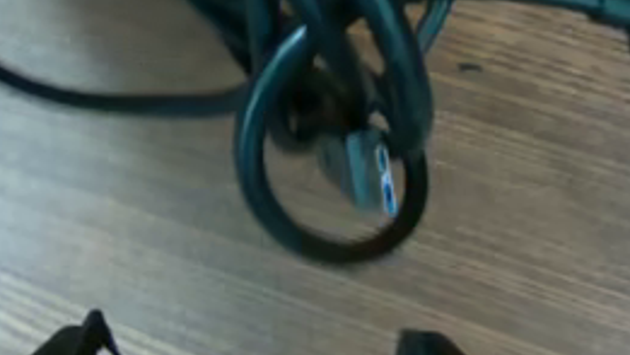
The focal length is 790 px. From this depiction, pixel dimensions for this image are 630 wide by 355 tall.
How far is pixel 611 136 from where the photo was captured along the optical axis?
0.804 ft

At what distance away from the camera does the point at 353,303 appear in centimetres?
27.4

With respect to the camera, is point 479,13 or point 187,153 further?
point 187,153

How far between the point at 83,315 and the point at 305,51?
0.639 ft

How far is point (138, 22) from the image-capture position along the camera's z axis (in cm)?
26.5

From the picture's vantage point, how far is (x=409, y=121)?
0.473 ft

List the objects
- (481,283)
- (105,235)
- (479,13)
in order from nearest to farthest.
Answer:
(479,13) < (481,283) < (105,235)

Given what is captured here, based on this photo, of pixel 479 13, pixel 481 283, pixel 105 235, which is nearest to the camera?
pixel 479 13

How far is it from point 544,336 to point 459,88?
0.276ft

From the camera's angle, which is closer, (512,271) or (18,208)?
(512,271)

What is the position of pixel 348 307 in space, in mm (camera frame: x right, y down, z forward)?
(11, 43, 274)

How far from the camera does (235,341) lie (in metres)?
0.286

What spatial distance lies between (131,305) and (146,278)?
0.012 metres

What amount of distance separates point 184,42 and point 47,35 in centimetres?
5.3

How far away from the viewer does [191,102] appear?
0.268m

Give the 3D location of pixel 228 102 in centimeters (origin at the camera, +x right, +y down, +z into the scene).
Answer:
(-3.0, -2.6, 26.5)

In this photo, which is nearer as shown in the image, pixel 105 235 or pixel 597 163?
pixel 597 163

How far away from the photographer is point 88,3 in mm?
267

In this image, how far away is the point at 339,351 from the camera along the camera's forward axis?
0.279 m

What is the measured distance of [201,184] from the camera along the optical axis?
0.900ft

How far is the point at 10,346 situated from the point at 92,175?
3.14 inches

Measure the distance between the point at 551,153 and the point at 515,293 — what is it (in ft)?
0.154

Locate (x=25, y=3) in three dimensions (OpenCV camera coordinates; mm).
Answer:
(-105, -63, 271)
